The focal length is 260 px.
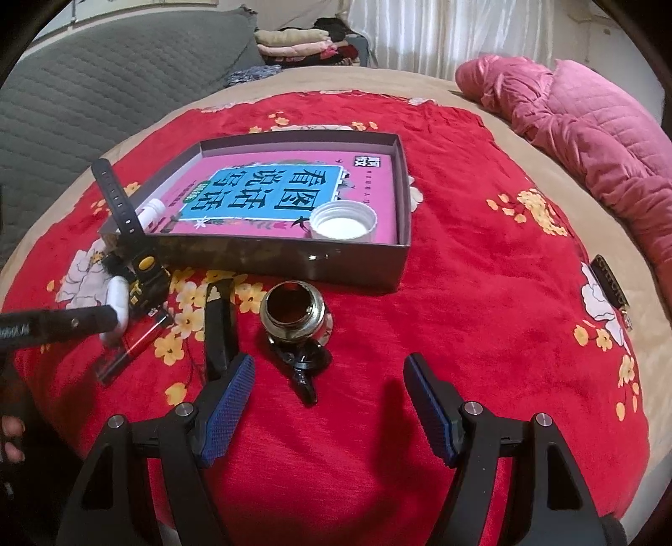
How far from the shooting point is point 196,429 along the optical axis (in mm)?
64

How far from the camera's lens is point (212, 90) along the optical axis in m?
0.916

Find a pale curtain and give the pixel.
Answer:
(428, 33)

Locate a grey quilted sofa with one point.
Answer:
(105, 87)

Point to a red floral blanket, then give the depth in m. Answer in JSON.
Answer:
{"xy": [482, 269], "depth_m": 0.188}

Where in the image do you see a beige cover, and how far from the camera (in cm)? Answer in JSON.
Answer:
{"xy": [293, 80], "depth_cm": 85.2}

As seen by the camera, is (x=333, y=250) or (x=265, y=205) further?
(x=265, y=205)

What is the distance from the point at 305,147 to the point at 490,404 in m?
0.350

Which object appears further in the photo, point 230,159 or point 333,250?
point 230,159

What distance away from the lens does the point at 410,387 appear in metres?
0.104

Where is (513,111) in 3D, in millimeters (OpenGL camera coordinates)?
(533, 516, -484)

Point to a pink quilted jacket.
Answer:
[588, 125]

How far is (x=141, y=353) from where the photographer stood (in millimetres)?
148

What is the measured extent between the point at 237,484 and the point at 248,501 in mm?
11

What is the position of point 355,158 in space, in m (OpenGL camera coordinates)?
(0.030, 0.163, -0.297)

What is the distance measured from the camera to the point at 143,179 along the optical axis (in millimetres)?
312

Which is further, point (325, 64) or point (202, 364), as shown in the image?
point (325, 64)

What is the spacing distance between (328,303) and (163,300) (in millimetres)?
134

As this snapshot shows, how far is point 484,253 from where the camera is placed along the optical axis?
0.200 m

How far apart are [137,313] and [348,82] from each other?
1.016 meters

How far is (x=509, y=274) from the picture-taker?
0.185 m

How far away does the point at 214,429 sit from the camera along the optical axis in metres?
0.067
